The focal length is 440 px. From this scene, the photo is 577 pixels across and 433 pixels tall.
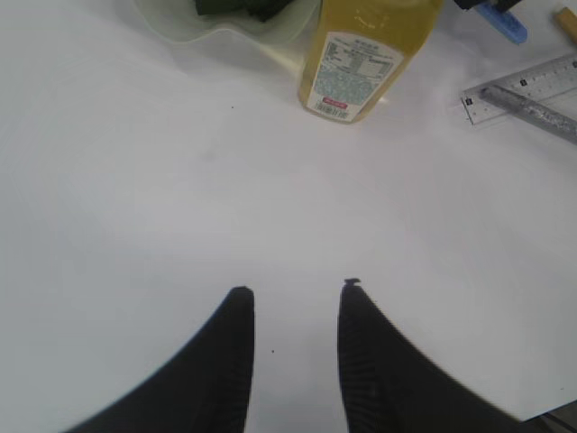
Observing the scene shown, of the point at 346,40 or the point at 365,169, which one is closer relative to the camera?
the point at 346,40

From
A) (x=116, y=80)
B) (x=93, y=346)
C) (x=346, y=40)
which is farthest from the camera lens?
(x=116, y=80)

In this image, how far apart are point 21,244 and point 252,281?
165 mm

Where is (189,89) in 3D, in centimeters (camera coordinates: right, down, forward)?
(-7.6, -8.6, 34.1)

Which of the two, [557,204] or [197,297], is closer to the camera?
[197,297]

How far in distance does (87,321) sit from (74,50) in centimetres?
20.0

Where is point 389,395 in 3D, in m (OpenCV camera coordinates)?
(0.016, 0.030, 0.070)

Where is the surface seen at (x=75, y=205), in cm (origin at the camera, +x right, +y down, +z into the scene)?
(-15.4, 0.2, 32.2)

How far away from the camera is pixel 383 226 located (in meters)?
0.344

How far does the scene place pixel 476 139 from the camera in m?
0.361

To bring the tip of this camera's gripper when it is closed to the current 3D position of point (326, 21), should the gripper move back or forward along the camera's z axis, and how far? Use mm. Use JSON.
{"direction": "forward", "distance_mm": 110}

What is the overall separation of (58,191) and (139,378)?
145 mm

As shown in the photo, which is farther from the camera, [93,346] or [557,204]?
[557,204]

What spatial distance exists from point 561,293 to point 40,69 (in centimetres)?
43.4

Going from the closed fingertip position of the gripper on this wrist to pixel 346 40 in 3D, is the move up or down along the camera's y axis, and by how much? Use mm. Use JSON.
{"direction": "up", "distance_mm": 117}

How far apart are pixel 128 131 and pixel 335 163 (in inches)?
6.25

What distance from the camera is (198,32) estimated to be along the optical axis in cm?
31.4

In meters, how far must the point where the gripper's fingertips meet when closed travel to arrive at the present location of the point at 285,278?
0.212

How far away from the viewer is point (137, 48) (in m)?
0.341

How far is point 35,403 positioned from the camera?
0.304 m

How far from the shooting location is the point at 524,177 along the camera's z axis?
36.1cm

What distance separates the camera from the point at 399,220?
0.346m

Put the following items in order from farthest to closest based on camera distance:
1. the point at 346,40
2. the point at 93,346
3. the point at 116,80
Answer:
the point at 116,80
the point at 93,346
the point at 346,40

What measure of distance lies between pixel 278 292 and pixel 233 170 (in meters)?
0.098

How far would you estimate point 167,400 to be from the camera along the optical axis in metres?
0.069

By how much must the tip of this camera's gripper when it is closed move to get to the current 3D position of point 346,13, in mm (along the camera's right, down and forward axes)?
(26, -125, 101)

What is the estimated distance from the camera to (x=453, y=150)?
14.07 inches
